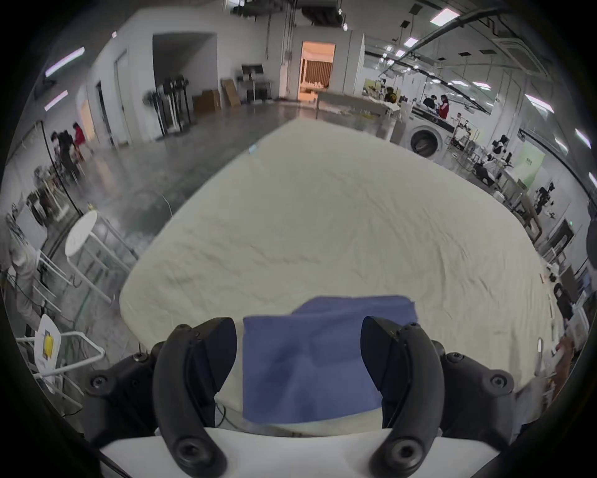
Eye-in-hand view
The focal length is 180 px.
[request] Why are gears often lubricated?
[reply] Lubrication reduces friction and wear between the gear teeth.
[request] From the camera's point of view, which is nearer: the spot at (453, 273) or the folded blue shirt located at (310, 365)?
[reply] The folded blue shirt located at (310, 365).
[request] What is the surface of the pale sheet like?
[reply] It is plain with light wrinkles and creases.
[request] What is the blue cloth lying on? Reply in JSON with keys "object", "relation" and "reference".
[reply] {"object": "blue cloth", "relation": "on", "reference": "pale sheet"}
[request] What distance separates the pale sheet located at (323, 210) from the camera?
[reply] Approximately 16.3 in.
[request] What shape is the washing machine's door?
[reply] round
